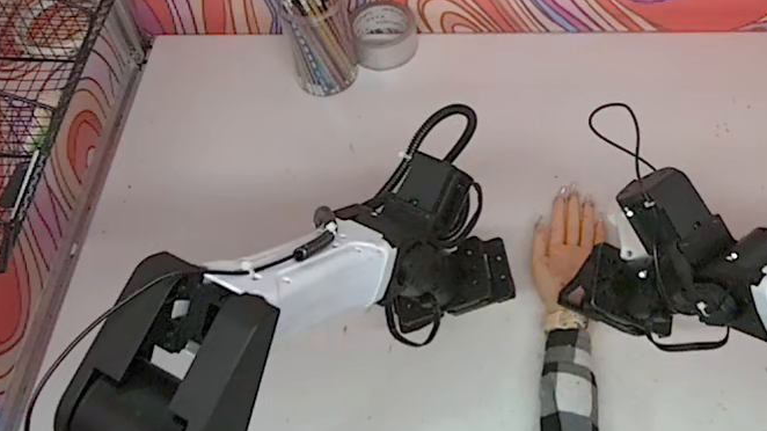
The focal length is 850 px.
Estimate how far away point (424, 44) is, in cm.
124.0
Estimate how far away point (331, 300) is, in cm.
61.1
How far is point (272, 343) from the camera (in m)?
0.510
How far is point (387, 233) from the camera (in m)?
0.679
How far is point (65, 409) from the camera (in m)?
0.490
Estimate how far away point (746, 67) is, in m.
1.209
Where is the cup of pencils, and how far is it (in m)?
(321, 35), 1.085 m
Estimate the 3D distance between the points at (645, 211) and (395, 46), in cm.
56.1
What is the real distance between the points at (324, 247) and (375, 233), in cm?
6.9
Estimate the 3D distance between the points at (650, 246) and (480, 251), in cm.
19.7
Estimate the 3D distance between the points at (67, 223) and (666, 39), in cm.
85.0
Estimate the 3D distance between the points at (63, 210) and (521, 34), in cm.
66.2
